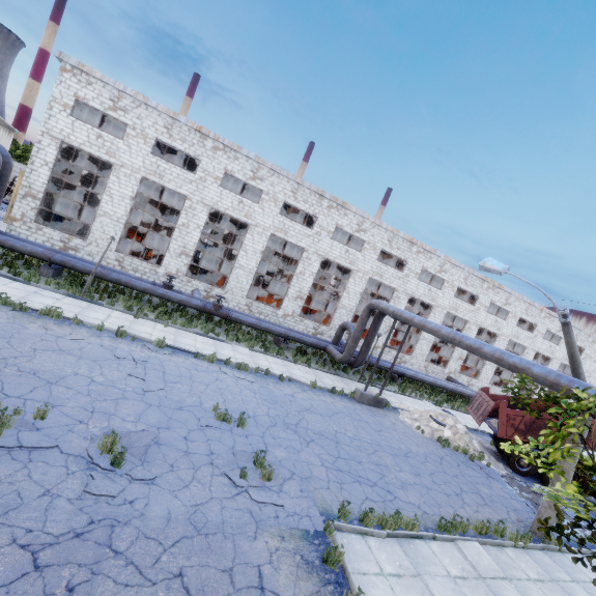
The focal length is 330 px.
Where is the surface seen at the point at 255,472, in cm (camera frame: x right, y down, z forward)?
(-108, 449, 857)

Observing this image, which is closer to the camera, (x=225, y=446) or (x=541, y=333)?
(x=225, y=446)

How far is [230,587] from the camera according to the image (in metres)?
5.48

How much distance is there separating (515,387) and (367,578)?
16.4 ft

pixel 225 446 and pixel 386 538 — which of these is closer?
pixel 386 538

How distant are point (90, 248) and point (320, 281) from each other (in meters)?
29.1

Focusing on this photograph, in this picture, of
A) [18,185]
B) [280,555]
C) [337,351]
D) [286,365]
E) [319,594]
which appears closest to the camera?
[319,594]

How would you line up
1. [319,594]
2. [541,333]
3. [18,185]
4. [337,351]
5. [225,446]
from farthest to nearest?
[541,333] > [18,185] > [337,351] > [225,446] > [319,594]

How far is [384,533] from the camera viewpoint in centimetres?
796

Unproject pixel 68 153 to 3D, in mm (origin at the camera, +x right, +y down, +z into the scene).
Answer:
(-15890, -10028, 23583)

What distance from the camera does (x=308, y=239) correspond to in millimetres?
25335

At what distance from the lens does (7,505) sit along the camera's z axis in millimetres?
5423

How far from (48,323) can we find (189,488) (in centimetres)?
872

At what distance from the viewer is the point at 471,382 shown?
3322 cm

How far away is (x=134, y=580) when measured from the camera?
5.03m

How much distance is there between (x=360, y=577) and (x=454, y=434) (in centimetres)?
1223

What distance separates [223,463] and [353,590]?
389cm

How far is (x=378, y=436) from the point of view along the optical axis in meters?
14.0

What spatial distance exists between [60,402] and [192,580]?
17.9 ft

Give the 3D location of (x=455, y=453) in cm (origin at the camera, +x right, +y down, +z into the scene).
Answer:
(756, 743, 1563)

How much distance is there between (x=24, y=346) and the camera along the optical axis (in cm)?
1013

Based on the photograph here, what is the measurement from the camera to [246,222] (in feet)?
78.3

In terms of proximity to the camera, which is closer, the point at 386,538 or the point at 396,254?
the point at 386,538
